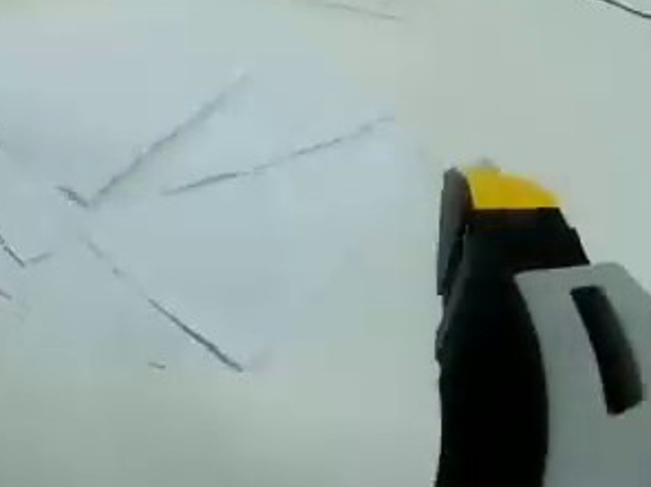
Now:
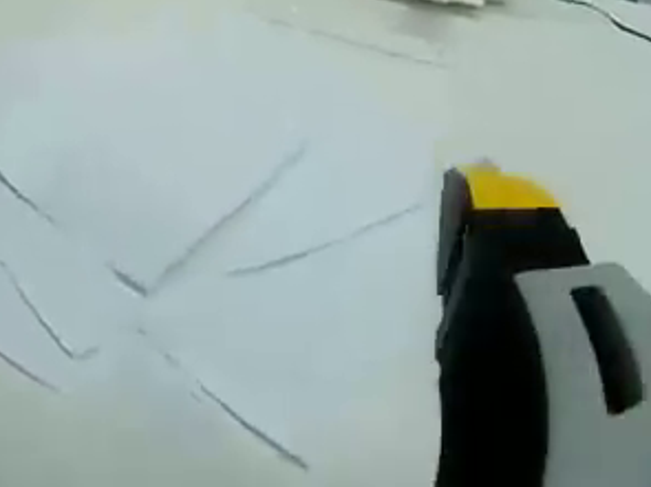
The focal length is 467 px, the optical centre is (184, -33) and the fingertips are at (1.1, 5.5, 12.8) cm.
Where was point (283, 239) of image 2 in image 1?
[223, 166]
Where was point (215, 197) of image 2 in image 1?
[158, 126]
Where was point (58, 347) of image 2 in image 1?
[11, 257]
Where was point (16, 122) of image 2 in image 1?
out of view
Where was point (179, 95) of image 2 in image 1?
[130, 42]
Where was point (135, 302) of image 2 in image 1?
[80, 215]
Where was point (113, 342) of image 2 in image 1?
[61, 251]
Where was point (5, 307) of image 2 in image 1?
out of view
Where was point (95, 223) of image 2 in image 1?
[47, 149]
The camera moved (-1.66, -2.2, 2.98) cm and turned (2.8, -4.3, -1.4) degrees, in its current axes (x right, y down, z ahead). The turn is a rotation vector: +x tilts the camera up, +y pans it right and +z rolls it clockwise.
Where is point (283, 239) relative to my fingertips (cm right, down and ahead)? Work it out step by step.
Same point in image 1: (223, 166)
Lens distortion: too large to triangulate
Depth by eye ≈ 22.6 cm
Right of the camera ≈ 5.5 cm
Down from the camera ≈ 15.3 cm
From the fingertips = (right, down, depth) - fingertips = (5.5, 15.3, 22.6) - (1.1, 5.5, 12.8) = (4.4, 9.8, 9.8) cm
Between the fingers? no
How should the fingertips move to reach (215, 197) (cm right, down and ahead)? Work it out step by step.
Same point in image 1: (158, 126)
Lens distortion: too large to triangulate
Depth by eye ≈ 26.2 cm
Right of the camera ≈ 1.9 cm
Down from the camera ≈ 14.2 cm
From the fingertips = (right, down, depth) - fingertips = (1.9, 14.2, 26.2) - (1.1, 5.5, 12.8) = (0.8, 8.7, 13.4) cm
Between the fingers? no
